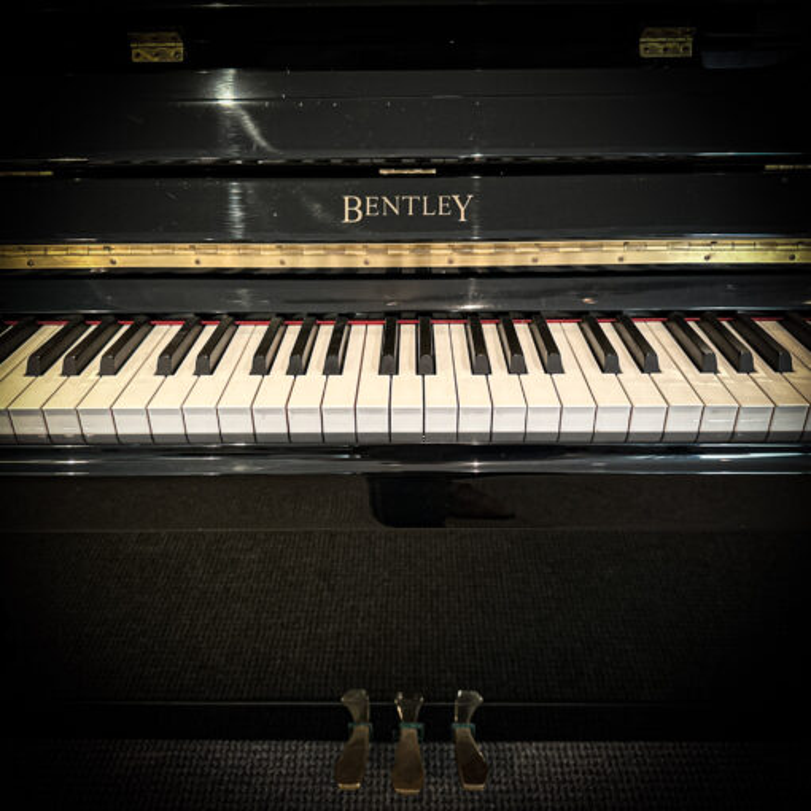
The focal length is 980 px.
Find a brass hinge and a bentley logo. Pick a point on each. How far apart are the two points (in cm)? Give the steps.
Brass hinge: pixel (667, 43), depth: about 81.7 cm
Bentley logo: pixel (406, 205), depth: about 84.8 cm
Gap in the image plane: about 25.3 cm
Depth gap = 84.8 - 81.7 = 3.1 cm
Distance = sqrt(gap in the image plane^2 + depth gap^2) = sqrt(25.3^2 + 3.1^2) = 25.5 cm
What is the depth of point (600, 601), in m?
1.023
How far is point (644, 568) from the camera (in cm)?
99.2
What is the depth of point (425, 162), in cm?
83.6
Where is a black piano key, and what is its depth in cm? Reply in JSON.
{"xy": [56, 347], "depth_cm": 81.8}
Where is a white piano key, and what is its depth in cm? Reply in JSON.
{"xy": [309, 393], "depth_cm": 77.3}
